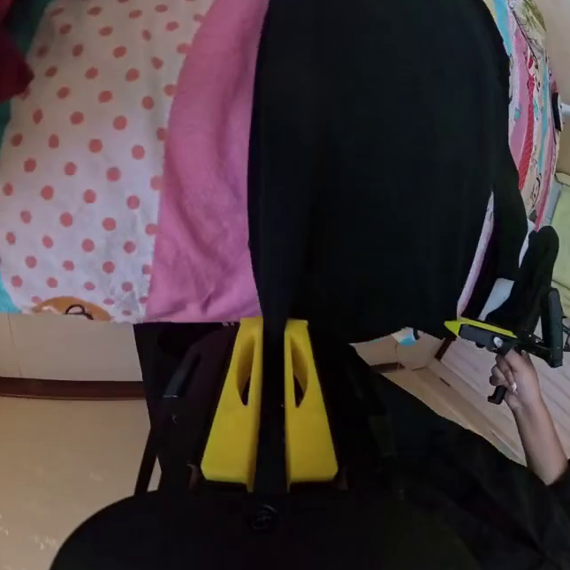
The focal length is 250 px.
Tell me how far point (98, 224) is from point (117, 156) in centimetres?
4.2

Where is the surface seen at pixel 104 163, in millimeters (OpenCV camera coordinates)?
(-100, -74, 111)

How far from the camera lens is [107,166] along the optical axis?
0.113 meters

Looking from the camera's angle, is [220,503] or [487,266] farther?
[487,266]

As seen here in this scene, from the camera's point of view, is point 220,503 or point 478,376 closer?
point 220,503

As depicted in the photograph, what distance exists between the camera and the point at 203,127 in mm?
134

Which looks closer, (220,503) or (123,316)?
(220,503)

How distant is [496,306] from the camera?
0.508 m

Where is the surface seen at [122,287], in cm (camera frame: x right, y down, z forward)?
(-11.4, -0.2, 15.3)

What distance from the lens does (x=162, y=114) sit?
0.389 ft

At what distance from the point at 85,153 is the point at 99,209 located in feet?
0.116

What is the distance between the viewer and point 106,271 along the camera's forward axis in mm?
140

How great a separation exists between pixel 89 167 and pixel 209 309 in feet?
0.465

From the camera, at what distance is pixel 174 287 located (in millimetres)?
175

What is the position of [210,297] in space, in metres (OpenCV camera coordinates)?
(-0.060, 0.009, 0.196)

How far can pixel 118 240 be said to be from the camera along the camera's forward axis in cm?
13.5

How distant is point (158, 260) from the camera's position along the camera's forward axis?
0.511 feet

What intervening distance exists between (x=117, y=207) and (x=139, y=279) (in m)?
0.054

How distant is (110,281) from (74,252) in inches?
1.27

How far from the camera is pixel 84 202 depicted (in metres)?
0.113

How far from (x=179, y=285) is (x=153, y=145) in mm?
99

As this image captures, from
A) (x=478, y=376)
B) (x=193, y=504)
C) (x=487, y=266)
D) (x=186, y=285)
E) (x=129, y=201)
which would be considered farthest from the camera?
(x=478, y=376)

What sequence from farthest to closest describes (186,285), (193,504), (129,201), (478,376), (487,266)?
(478,376)
(487,266)
(186,285)
(129,201)
(193,504)
